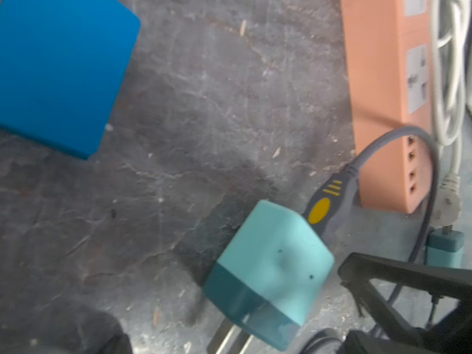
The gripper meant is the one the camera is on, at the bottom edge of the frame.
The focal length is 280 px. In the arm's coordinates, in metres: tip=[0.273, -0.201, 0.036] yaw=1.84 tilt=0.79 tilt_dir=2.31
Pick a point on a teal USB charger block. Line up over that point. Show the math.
Teal USB charger block: at (268, 276)
Going straight down, the gripper lands at: (192, 320)
Gap right in the picture ≈ 0.017 m
Gap up in the picture ≈ 0.020 m
Picture right, in the arm's axes = (cos(yaw), sin(yaw)) = (cos(1.84), sin(1.84)) = (-0.266, 0.964)
Picture up, in the arm's axes = (-sin(yaw), cos(yaw)) = (-0.964, -0.266)
Move = gap right × picture right + gap up × picture up = 0.017 × (-0.266, 0.964) + 0.020 × (-0.964, -0.266) = (-0.024, 0.011) m
Target = tip + move = (0.273, -0.201) + (-0.024, 0.011) = (0.249, -0.190) m
Distance to move = √((-0.024)² + 0.011²) = 0.026 m
Lined up before moving (within 0.02 m)? 0.026 ≥ 0.02, so no
